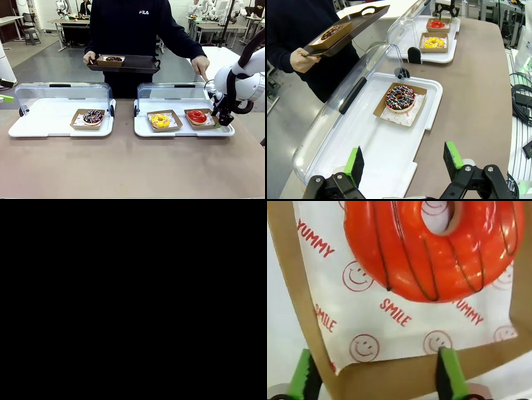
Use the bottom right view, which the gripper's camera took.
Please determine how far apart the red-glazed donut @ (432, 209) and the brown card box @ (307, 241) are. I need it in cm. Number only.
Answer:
7.0
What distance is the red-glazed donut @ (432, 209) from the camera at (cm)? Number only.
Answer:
15.7
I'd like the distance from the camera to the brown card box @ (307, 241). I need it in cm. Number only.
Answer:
14.7
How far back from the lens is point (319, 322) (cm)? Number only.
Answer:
16.2
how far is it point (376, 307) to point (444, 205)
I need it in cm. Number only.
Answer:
6.9
